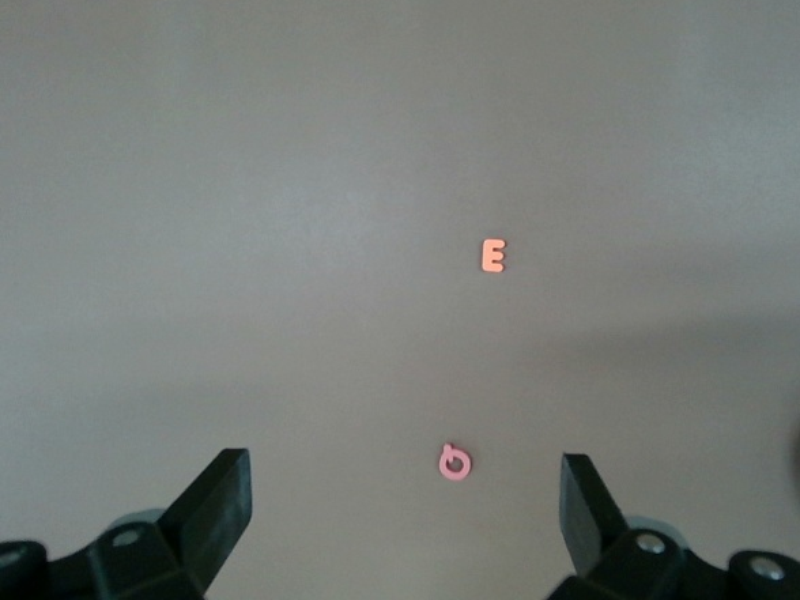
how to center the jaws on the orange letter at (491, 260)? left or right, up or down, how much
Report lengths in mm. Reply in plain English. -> You'd go 62 mm right and 49 mm up.
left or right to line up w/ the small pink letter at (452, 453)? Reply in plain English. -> Going by the photo, right.
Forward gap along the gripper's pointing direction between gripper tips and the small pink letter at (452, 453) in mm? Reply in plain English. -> Something like 371 mm.
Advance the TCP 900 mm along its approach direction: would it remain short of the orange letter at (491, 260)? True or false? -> False
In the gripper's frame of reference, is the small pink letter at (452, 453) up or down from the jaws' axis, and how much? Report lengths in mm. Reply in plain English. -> It's 152 mm down in the gripper's frame.
